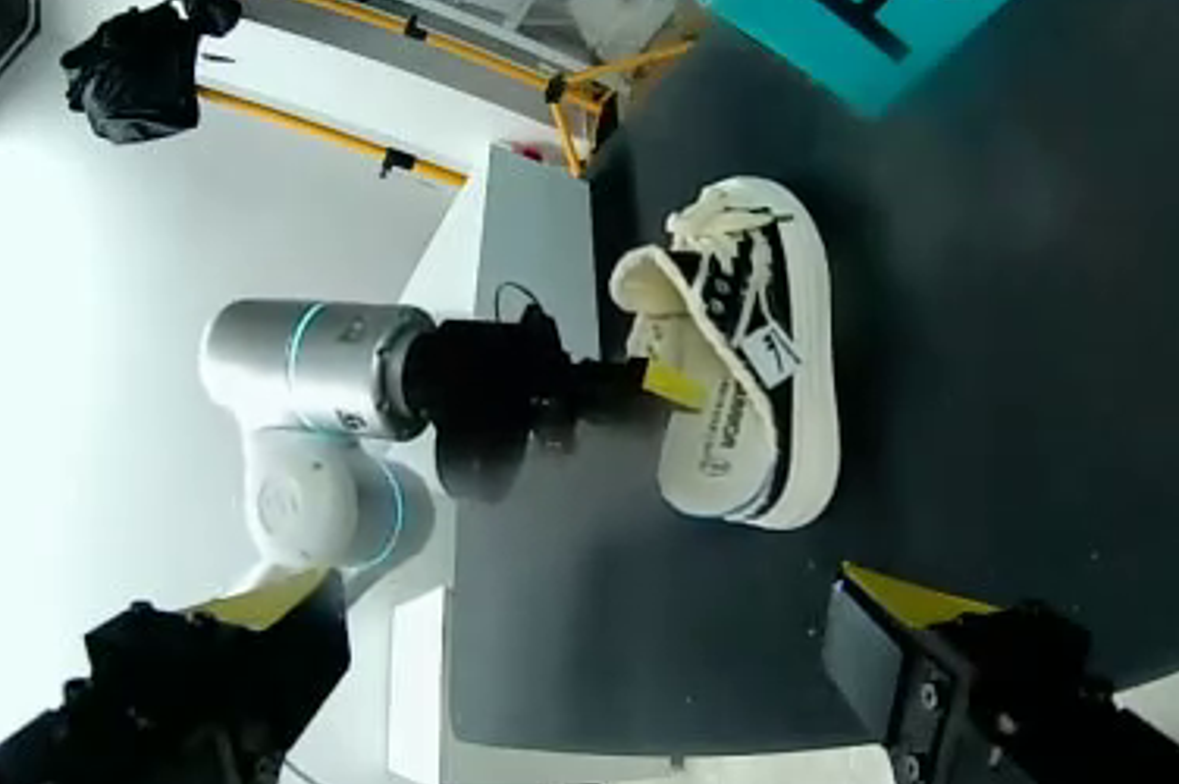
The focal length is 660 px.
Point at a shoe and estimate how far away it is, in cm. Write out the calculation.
Position in the image: (729, 305)
Opposite edges: (658, 361), (830, 349)
Span in the image = sqrt((830 - 658)**2 + (361 - 349)**2) = 172 px
Physical span ~ 10.9 cm
Distance = focal length * physical span / span in the image = 660 * 10.9 / 172 = 41.8 cm
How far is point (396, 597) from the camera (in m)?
1.640
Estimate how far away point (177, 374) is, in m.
1.571
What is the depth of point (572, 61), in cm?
251.7
